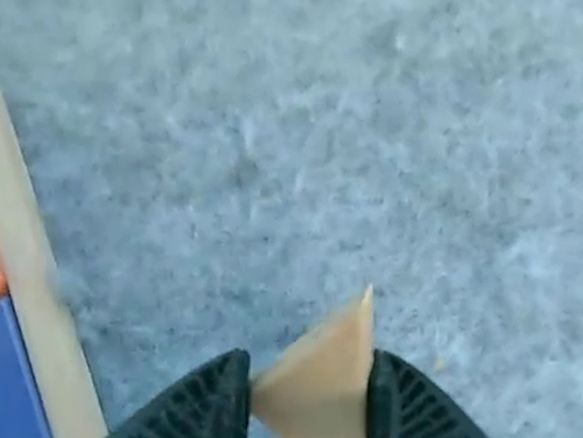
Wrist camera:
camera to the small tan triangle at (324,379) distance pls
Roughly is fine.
Depth: 0.12 m.
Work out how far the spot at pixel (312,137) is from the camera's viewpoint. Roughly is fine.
Its depth is about 0.16 m.
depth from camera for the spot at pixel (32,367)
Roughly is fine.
The spot at pixel (32,367) sits about 0.15 m away.
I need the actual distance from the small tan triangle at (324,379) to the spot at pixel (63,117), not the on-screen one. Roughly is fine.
About 0.11 m.
